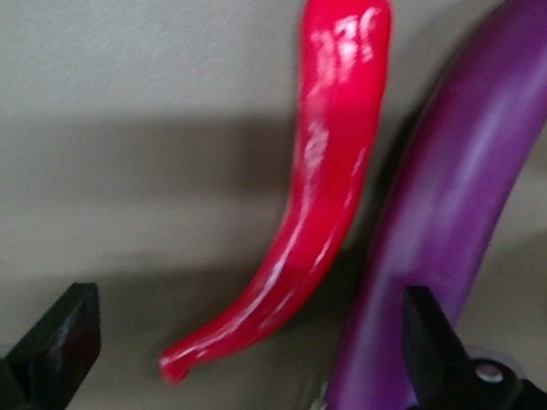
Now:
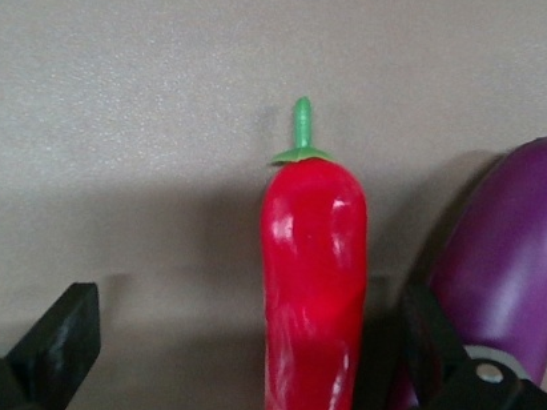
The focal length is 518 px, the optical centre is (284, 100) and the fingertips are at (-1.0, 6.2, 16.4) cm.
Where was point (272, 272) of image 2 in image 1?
[308, 63]
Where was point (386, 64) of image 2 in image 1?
out of view
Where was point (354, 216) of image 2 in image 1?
[381, 24]
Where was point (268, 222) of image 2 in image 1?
[307, 22]
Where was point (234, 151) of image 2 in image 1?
out of view
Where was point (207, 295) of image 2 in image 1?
[246, 96]
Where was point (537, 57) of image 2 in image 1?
out of view
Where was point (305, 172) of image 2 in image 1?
out of view
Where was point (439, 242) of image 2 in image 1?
[445, 66]
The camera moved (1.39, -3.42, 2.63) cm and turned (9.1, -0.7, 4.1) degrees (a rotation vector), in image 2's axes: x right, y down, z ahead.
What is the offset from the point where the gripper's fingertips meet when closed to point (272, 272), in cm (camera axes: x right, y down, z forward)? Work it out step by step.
In image 1: (308, 63)
Lens distortion: small
Corrected for the turn = (308, 63) rotated by (-9.1, 0.7, -4.1) degrees = (315, 144)
Disparity in y = 144 − 272 = -128 px
Pixels from centre = 144 − 100 = 44 px
Depth = (focal length × move down − pixels from centre × move ahead) ÷ disparity = (518 × (-3.42) − 44 × 2.63) ÷ (-128) = (-1771.56 − 115.72) ÷ (-128) = -1887.28 ÷ (-128) = 14.7 cm
Right of the camera = (x − centre x) × depth ÷ focal length = (272 − 284) × 14.7 ÷ 518 = -0.3 cm
Down from the camera = (y − centre y) × depth ÷ focal length = (272 − 100) × 14.7 ÷ 518 = 4.9 cm
Offset = (right, down, depth) − fingertips = (-0.3, 4.9, 14.7) − (-1.0, 6.2, 16.4) = (0.7, -1.3, -1.7) cm
Between the fingers? maybe
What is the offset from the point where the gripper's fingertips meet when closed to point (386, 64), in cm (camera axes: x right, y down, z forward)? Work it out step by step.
In image 1: out of view, so can't triangulate
Estimated depth ≈ 18.3 cm
Right of the camera = (x − centre x) × depth ÷ focal length = (386 − 284) × 18.3 ÷ 518 = 3.6 cm
Down from the camera = (y − centre y) × depth ÷ focal length = (64 − 100) × 18.3 ÷ 518 = -1.3 cm
Offset = (right, down, depth) − fingertips = (3.6, -1.3, 18.3) − (-1.0, 6.2, 16.4) = (4.6, -7.5, 1.9) cm
Between the fingers? no
